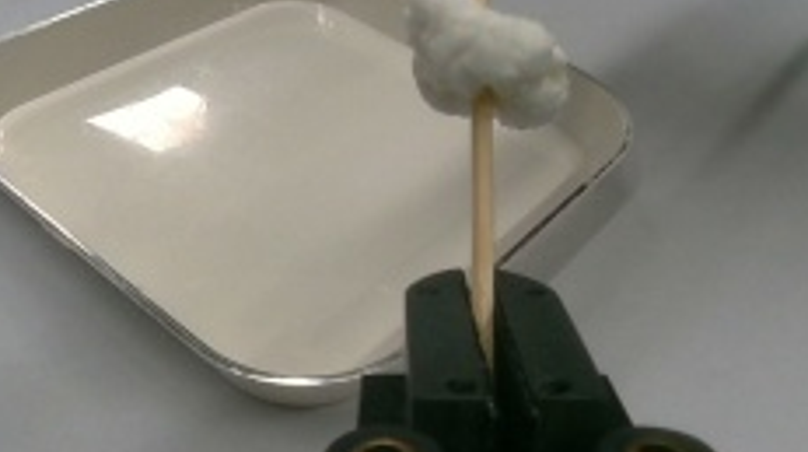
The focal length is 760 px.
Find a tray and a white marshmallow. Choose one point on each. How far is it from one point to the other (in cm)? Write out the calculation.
Tray: pixel (201, 124), depth ≈ 22.2 cm
White marshmallow: pixel (484, 50), depth ≈ 10.3 cm
Gap across the image ≈ 7.1 cm
Depth gap = 22.2 - 10.3 = 11.9 cm
Distance = √(gap across the image² + depth gap²) = √(7.1² + 11.9²) = 13.9 cm
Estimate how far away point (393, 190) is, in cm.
21.2
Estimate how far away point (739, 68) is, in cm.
28.6
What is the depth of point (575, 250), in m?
0.208
